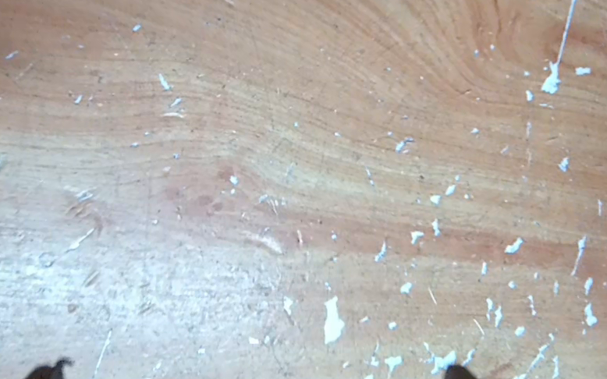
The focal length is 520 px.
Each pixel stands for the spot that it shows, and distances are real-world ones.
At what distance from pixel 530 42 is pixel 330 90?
0.330ft

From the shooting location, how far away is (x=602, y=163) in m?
0.287

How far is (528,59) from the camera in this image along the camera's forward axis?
0.769 feet

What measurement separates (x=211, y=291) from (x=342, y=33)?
3.87 inches

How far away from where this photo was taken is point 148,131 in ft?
0.526

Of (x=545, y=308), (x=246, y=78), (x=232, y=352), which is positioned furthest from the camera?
(x=545, y=308)

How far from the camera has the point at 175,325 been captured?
19.2 centimetres

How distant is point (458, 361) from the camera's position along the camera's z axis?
0.281 metres

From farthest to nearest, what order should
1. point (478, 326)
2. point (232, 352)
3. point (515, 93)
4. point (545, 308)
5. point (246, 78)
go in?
point (545, 308)
point (478, 326)
point (515, 93)
point (232, 352)
point (246, 78)

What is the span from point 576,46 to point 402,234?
0.377 feet

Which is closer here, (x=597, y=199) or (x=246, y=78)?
(x=246, y=78)

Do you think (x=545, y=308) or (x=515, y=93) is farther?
(x=545, y=308)

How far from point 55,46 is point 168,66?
0.110ft

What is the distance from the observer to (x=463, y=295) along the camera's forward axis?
0.266 m

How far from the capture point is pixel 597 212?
29.9cm

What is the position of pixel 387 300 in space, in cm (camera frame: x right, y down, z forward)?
(3.4, 4.2, 24.2)

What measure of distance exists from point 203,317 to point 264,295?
0.081 ft

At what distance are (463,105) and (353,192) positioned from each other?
0.194 ft

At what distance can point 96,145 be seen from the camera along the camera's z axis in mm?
154

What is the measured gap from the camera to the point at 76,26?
138mm

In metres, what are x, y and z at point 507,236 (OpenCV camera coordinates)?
(0.095, 0.018, 0.268)

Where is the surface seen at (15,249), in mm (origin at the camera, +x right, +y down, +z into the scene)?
(-87, 16, 153)

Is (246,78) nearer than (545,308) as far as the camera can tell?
Yes
